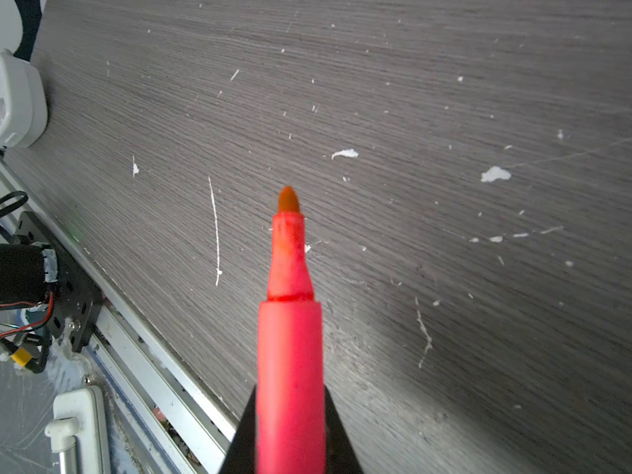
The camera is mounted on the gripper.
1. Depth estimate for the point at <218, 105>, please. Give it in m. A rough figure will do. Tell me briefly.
Relative to the camera, the point at <218, 105> sits at a depth of 0.22 metres.
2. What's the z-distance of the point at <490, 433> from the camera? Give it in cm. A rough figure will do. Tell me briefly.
Along the camera's viewing axis, the point at <490, 433> is 13 centimetres out.
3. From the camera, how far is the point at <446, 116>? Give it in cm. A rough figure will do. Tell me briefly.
The camera sees the point at <446, 116> at a depth of 15 centimetres.
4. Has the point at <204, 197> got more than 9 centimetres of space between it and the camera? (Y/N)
Y
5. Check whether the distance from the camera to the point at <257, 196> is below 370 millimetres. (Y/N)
Y
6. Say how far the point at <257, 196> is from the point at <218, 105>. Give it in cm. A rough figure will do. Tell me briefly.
As the crow flies, the point at <257, 196> to the point at <218, 105> is 8 centimetres.
